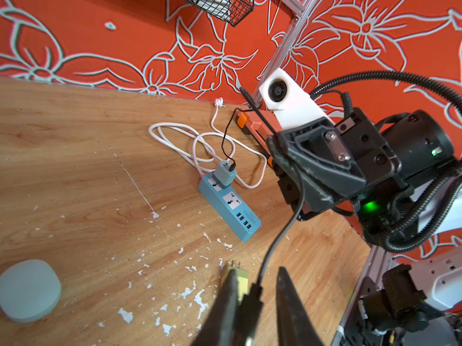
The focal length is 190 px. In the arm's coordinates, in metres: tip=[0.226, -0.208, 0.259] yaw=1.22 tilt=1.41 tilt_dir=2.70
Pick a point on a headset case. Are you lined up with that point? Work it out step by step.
Headset case: at (28, 290)
Spot straight below the gripper: below the image
Gap right in the image: about -0.145 m
Gap up in the image: about 0.043 m
Image right, in the arm's axes = (cos(yaw), sin(yaw)) = (cos(1.22), sin(1.22)) = (0.344, 0.939)
Image up, in the arm's axes = (-sin(yaw), cos(yaw)) = (-0.939, 0.344)
Move = gap right * image right + gap up * image up = -0.145 * (0.344, 0.939) + 0.043 * (-0.939, 0.344) = (-0.090, -0.121) m
New position = tip + move = (0.226, -0.208) + (-0.090, -0.121) = (0.136, -0.329) m
Distance to move = sqrt((-0.090)^2 + (-0.121)^2) = 0.151 m
Lined up (within 0.02 m)? 0.151 >= 0.02, so no
